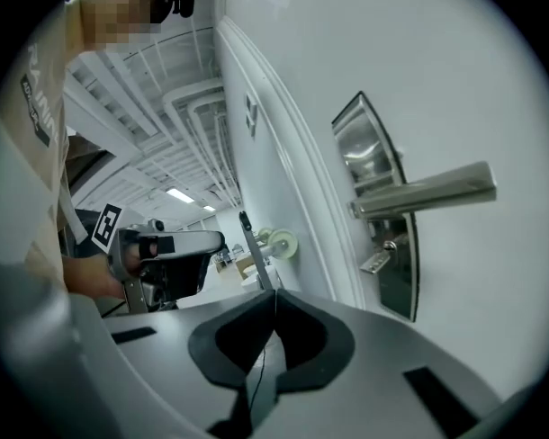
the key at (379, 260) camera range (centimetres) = 13.4
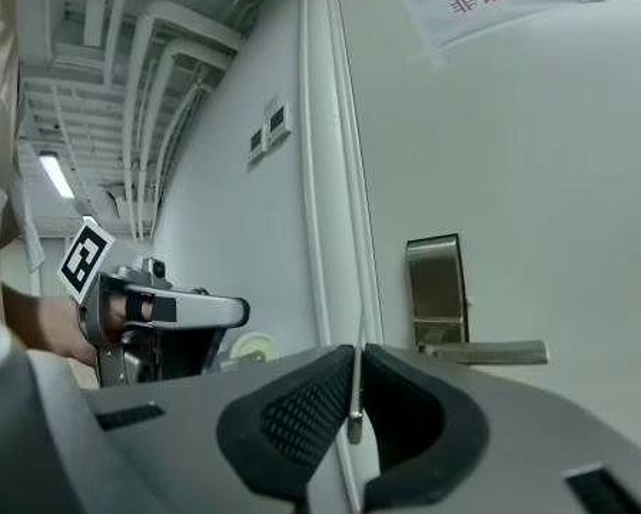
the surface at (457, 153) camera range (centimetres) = 22.0
